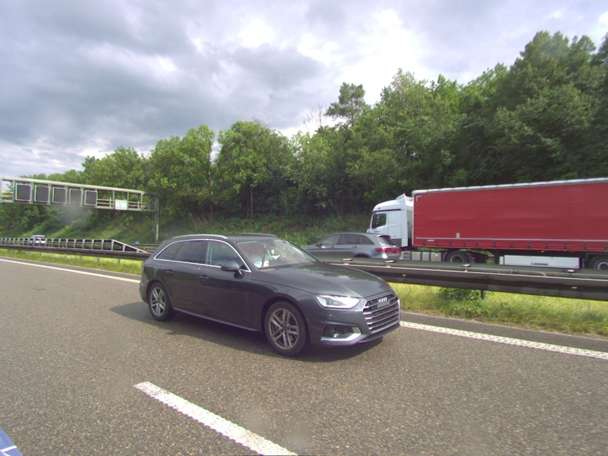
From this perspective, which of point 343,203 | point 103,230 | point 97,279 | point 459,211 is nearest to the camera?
point 97,279

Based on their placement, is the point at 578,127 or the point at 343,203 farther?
the point at 343,203

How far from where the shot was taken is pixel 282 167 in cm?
5128

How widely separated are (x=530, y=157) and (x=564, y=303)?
90.7 feet

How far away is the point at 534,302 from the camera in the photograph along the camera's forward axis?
21.1 feet

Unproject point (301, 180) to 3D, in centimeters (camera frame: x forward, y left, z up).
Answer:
(4499, 35, 549)

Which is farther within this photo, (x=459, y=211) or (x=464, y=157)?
(x=464, y=157)

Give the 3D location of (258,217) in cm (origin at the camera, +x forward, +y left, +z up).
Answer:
(5049, 619, 144)

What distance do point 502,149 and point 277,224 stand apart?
1042 inches

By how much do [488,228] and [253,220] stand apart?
37.5 metres

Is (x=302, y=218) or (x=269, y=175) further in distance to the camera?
(x=269, y=175)

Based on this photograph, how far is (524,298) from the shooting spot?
735 centimetres

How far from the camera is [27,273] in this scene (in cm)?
1401

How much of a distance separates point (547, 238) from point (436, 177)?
19718 mm

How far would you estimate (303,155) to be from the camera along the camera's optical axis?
1774 inches

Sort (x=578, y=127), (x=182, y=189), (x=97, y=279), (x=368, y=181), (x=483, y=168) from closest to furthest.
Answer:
(x=97, y=279) < (x=578, y=127) < (x=483, y=168) < (x=368, y=181) < (x=182, y=189)

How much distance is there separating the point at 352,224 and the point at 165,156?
103ft

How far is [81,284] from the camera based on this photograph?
10635 mm

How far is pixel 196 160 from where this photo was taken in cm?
5585

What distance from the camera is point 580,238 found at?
1649 cm

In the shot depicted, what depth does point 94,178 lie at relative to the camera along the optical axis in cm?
7332

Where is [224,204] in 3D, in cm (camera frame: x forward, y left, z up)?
(5853, 1243, 359)

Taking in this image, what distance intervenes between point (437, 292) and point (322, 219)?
3693 cm
